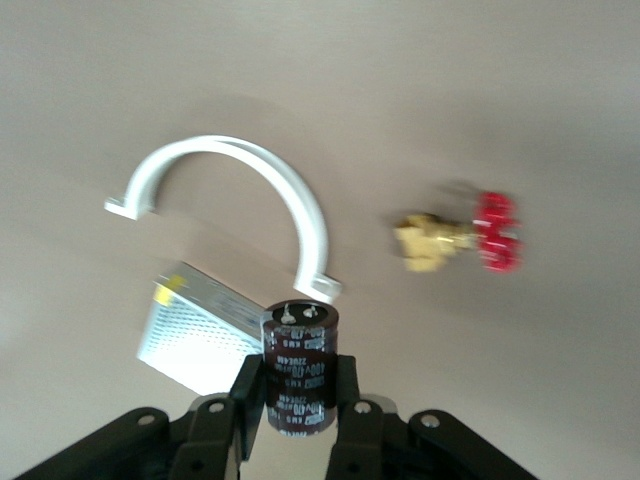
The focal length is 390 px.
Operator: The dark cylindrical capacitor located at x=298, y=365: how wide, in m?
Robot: About 0.027 m across.
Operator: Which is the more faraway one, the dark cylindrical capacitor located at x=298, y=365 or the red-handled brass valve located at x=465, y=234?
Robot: The red-handled brass valve is the more distant one.
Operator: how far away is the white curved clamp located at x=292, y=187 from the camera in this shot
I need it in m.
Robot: I'd say 0.271 m.
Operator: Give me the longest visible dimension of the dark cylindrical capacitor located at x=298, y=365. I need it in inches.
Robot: It's 2.0 in long.
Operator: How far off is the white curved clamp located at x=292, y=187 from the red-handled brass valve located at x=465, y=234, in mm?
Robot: ~120 mm
